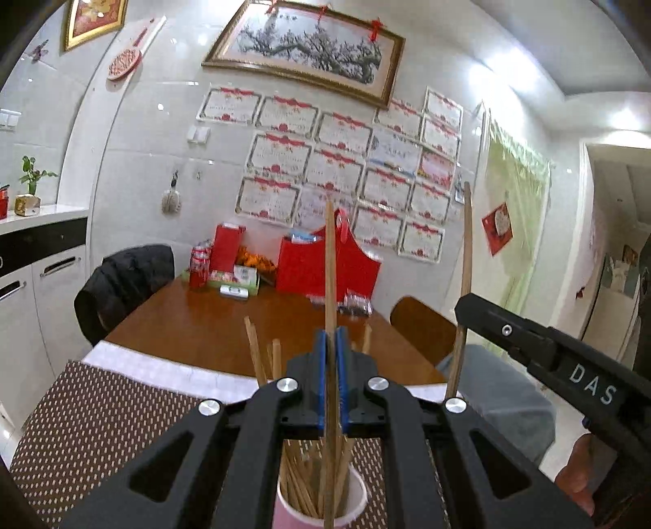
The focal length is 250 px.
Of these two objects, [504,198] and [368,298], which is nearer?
[368,298]

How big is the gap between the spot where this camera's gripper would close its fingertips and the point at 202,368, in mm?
388

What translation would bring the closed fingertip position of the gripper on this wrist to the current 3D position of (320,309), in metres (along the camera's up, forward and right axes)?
(-0.097, 0.767, -0.026)

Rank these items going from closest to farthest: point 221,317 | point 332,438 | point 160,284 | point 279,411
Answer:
1. point 279,411
2. point 332,438
3. point 221,317
4. point 160,284

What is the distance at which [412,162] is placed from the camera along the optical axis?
115.0 cm

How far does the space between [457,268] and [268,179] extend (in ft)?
3.83

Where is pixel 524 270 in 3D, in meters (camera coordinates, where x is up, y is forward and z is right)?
(0.015, 1.607, 1.632)

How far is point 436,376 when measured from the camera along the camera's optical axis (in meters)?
0.59

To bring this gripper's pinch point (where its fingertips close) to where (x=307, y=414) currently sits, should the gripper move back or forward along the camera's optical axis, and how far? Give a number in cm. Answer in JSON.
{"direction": "back", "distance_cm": 6.2}

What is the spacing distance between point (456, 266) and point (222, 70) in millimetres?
1676

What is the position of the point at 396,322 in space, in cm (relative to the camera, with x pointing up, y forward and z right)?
(-22.5, 109.7, 31.3)

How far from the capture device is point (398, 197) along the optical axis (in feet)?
3.88

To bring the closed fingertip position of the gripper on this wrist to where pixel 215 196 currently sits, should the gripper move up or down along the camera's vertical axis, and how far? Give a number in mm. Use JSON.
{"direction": "up", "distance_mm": 373}

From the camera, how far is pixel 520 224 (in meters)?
1.49

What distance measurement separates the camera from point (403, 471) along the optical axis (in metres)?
0.04

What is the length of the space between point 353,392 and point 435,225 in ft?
4.46

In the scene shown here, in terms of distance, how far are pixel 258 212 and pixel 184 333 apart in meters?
0.70

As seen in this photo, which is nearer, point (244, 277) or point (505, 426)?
point (505, 426)

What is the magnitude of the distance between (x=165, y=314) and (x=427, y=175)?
1.30m

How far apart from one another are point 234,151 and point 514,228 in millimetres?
2000

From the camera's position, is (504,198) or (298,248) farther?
(504,198)

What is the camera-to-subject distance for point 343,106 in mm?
1007

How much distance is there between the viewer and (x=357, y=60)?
36.65 inches

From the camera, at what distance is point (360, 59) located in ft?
3.06

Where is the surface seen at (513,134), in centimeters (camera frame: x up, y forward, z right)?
(100.9, 124.0, 135.9)

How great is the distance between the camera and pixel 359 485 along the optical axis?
16.3cm

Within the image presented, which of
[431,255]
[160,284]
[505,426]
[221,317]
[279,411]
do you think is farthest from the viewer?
[431,255]
